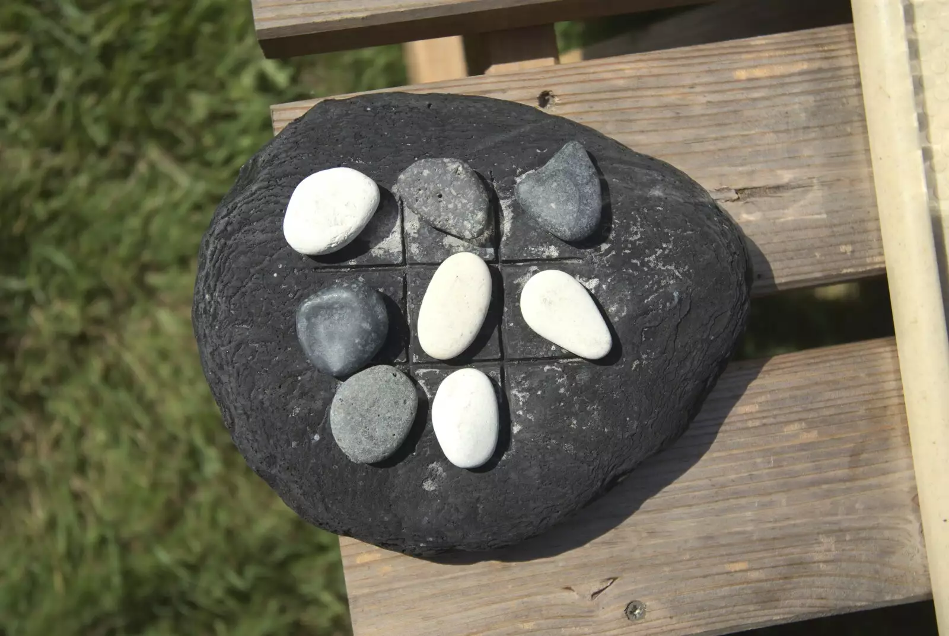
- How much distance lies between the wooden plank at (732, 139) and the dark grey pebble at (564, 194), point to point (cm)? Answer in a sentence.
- The Euclidean distance from the wooden plank at (732, 139) to the dark grey pebble at (564, 194) measures 10.0cm.
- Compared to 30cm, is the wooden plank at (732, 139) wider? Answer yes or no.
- no
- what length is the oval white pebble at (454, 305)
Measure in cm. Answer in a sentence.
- Measured end to end, the oval white pebble at (454, 305) is approximately 4.6cm.
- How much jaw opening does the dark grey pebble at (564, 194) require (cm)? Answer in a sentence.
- The breadth of the dark grey pebble at (564, 194) is about 3.4cm.
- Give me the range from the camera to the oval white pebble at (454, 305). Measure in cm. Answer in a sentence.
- Measured from the camera, the oval white pebble at (454, 305) is 46.3cm away.
